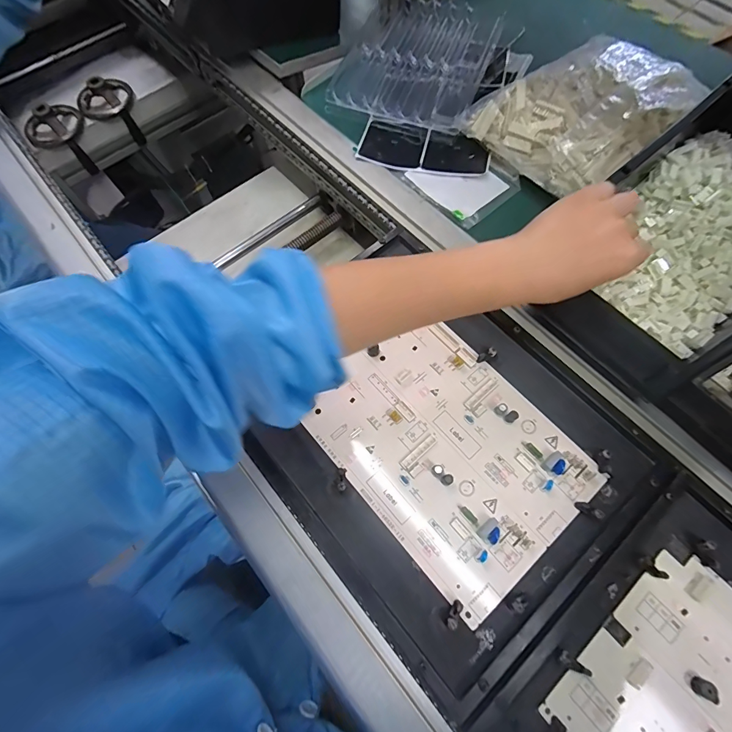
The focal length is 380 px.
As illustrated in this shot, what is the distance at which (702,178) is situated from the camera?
0.332m

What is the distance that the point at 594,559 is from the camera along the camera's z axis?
0.299 m

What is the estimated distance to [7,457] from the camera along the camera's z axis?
0.501 ft

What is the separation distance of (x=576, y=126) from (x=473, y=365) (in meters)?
0.269

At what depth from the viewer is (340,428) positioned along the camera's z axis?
354 mm

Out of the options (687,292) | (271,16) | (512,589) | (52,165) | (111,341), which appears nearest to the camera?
(111,341)

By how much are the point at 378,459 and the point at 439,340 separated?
0.133m

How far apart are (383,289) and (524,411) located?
194 millimetres

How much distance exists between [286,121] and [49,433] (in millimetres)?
486

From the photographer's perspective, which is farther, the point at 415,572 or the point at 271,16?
the point at 271,16

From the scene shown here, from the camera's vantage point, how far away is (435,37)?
48.9 cm

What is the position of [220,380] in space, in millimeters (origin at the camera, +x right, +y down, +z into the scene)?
(-78, 8, 205)

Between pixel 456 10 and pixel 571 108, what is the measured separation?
23.2 centimetres

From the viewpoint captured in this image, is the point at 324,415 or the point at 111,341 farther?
the point at 324,415

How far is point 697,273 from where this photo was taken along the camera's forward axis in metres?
0.336

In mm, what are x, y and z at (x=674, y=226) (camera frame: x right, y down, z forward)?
(281, -127, 346)

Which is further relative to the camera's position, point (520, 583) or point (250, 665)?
point (250, 665)

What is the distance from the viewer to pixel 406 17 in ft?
1.666

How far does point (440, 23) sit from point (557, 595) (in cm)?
65.6

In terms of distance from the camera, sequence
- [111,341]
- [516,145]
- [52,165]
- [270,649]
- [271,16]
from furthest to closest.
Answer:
[52,165], [271,16], [516,145], [270,649], [111,341]

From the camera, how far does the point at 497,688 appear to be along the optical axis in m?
0.270

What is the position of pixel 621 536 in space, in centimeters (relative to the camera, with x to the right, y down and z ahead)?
(20.5, 13.7, 30.5)

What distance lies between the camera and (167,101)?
0.721 metres
